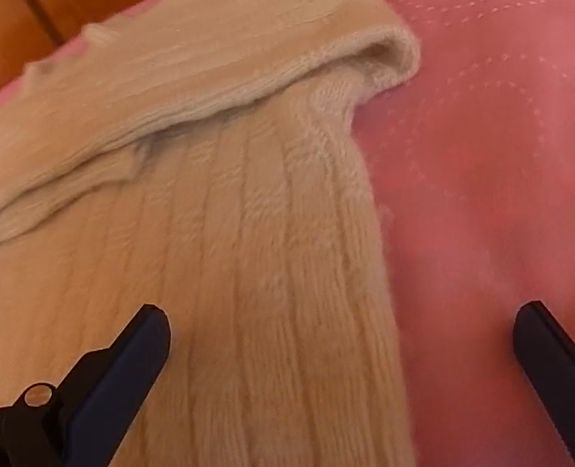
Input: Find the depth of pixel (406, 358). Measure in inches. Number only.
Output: 4.6
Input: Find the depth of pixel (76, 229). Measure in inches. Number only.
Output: 7.2
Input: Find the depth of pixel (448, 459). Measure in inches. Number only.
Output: 3.7
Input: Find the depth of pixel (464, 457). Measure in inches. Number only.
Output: 3.6
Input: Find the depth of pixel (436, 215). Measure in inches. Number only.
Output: 5.5
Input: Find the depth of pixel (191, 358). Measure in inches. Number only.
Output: 5.0
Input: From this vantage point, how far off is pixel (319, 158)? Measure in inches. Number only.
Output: 5.9
